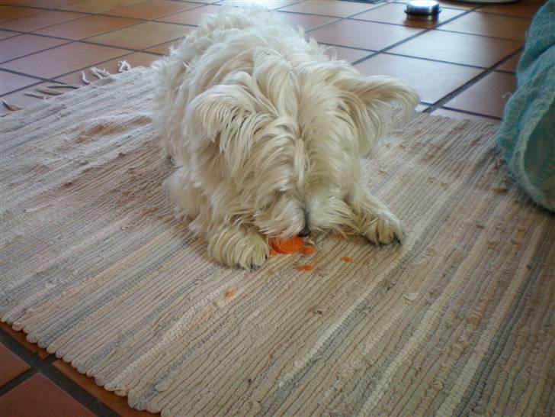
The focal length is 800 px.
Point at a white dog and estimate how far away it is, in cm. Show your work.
Location: (270, 137)
Edge pixels: (185, 38), (375, 242)
Size in pixels = √((375 − 185)² + (242 − 38)²) = 279 px
Real size ≈ 31.3 cm
Depth = focal length × real size / size in pixels = 800 × 31.3 / 279 = 89.7 cm
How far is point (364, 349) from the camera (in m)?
0.820
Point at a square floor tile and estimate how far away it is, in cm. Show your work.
Location: (459, 47)
Edge pixels: (392, 49), (517, 49)
Size in pixels = 517 − 392 = 125 px
Real size ≈ 25.3 cm
Depth = focal length × real size / size in pixels = 800 × 25.3 / 125 = 161.9 cm
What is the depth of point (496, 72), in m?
1.459
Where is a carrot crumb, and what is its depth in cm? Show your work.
Location: (287, 245)
Edge pixels: (270, 247), (303, 244)
Size in pixels = √((303 − 270)² + (247 − 244)²) = 33 px
Real size ≈ 4.0 cm
Depth = focal length × real size / size in pixels = 800 × 4.0 / 33 = 97.0 cm
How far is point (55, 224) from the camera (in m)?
1.036
